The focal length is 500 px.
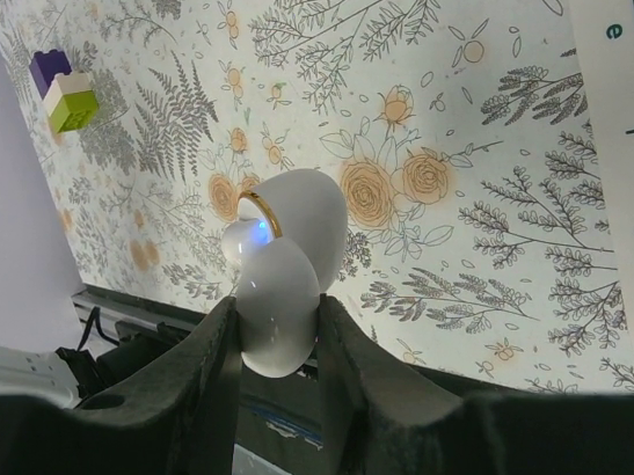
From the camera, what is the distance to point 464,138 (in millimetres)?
238

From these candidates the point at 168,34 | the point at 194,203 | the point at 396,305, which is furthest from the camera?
the point at 194,203

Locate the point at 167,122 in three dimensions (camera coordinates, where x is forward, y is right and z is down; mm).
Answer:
(418, -127, -98)

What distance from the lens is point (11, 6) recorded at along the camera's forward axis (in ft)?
1.94

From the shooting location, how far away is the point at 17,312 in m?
0.79

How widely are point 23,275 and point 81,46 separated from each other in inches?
18.31

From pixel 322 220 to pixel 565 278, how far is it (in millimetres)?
137

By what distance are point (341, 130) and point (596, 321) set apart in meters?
0.16

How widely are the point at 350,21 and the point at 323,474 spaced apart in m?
0.35

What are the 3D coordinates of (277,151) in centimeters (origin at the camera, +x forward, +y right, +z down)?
(33.3, -2.7, -5.7)

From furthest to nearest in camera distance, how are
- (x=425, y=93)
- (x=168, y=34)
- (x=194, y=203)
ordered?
(x=194, y=203) → (x=168, y=34) → (x=425, y=93)

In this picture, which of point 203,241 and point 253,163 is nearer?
point 253,163

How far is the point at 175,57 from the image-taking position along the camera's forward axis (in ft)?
1.25

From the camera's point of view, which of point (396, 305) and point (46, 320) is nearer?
point (396, 305)

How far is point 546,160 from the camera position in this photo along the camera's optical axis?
0.708 feet

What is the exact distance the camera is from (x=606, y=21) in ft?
0.60

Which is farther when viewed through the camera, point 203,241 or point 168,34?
point 203,241

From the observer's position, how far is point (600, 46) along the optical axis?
0.19 metres

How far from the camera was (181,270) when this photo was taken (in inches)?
19.54

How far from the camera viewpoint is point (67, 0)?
47.7 centimetres

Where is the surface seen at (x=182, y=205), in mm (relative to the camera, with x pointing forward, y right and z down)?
(449, -123, -29)

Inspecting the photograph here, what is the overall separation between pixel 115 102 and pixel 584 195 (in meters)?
0.42

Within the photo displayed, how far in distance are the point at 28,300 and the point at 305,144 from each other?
695mm
